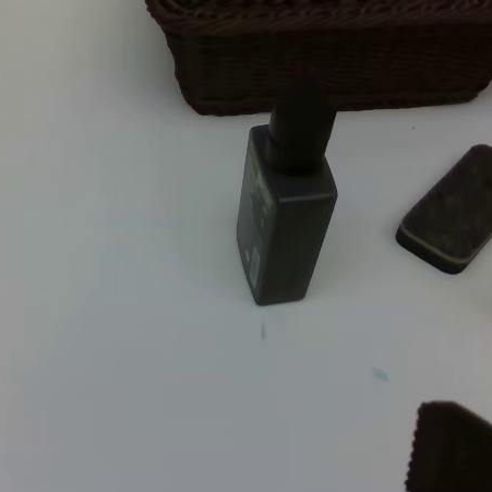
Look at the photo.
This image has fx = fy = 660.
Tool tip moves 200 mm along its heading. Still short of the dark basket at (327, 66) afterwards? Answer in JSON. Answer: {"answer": true}
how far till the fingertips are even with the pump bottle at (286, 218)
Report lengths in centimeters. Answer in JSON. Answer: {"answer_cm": 22.4}
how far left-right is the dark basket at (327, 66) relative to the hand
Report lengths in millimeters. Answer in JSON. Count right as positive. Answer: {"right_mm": 111}
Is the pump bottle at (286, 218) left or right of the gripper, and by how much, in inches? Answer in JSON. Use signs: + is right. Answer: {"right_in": 2.3}
